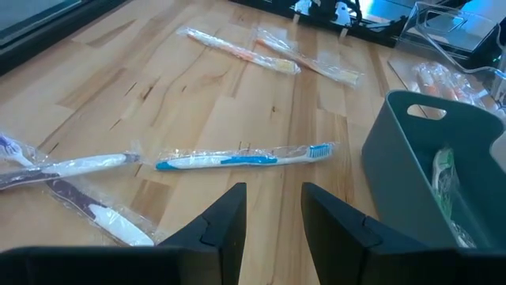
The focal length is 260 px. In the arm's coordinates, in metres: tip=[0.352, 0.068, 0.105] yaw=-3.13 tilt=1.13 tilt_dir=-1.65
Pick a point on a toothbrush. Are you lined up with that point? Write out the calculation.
Toothbrush: at (319, 153)
Spot straight below the gripper: (241, 277)
Gap right in the picture ≈ 0.079 m
Gap up in the picture ≈ 0.126 m
Picture right, in the arm's axes = (cos(yaw), sin(yaw)) = (cos(-3.13), sin(-3.13)) = (-1.000, -0.012)
Picture up, in the arm's axes = (-sin(yaw), cos(yaw)) = (0.012, -1.000)
Move = gap right × picture right + gap up × picture up = 0.079 × (-1.000, -0.012) + 0.126 × (0.012, -1.000) = (-0.077, -0.127) m
New position = tip + move = (0.352, 0.068) + (-0.077, -0.127) = (0.275, -0.059) m
Length of the move = √((-0.077)² + (-0.127)²) = 0.149 m
Lined up (within 0.02 m)? 0.149 ≥ 0.02, so no
